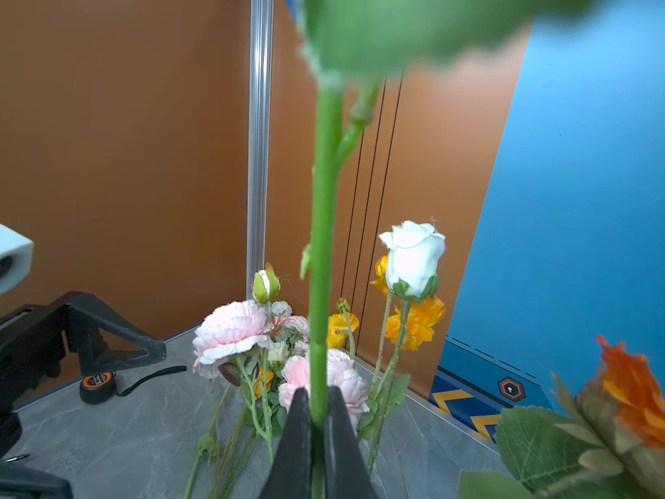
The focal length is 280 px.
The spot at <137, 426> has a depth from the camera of 50.7cm.
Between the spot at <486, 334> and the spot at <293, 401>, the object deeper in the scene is the spot at <486, 334>.
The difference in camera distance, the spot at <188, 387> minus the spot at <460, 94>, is 8.2cm.
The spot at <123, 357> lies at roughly 22.8cm from the camera.
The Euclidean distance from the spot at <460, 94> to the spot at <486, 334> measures 43.8cm.
